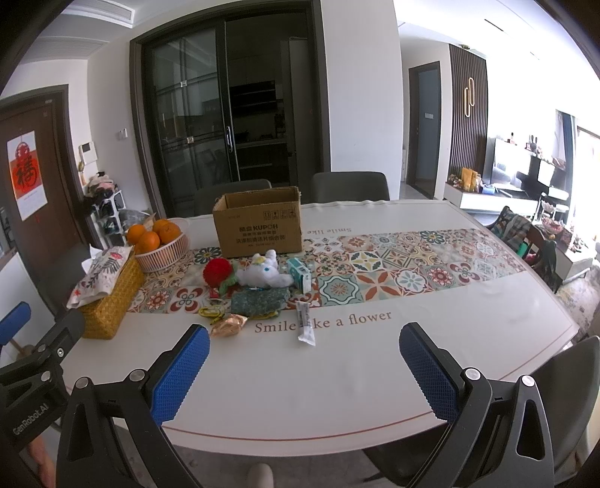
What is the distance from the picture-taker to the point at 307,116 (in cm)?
163.6

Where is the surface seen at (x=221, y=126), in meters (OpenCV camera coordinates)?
(-0.649, -1.035, 1.523)

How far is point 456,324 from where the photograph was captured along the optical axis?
395mm

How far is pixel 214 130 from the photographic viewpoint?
1537mm

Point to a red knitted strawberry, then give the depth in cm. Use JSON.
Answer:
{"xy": [218, 271], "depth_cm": 51.4}

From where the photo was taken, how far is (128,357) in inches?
14.10

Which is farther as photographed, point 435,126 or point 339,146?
point 435,126

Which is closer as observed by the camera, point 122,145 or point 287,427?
point 287,427

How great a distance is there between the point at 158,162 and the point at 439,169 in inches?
131.07

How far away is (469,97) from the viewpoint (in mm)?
1759

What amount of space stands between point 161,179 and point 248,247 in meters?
1.672

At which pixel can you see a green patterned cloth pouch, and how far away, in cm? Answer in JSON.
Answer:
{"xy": [259, 300], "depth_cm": 47.0}

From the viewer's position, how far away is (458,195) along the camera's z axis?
2.276 m

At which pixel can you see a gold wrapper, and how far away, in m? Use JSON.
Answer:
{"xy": [227, 326], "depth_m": 0.391}

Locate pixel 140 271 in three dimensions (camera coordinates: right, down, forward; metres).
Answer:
(-0.491, 0.041, 0.572)

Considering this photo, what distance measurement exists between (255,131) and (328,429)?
12.601 ft

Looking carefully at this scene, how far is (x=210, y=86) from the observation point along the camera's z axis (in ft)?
4.321

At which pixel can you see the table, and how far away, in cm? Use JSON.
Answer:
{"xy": [375, 360], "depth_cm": 36.0}

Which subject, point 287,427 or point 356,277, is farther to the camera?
point 356,277

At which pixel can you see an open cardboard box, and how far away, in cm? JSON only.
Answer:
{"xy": [258, 221], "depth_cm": 58.9}

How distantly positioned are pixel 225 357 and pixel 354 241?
1.614 ft

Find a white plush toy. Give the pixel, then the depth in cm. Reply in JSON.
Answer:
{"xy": [264, 271], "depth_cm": 49.6}

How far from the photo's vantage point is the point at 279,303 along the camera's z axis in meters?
0.430
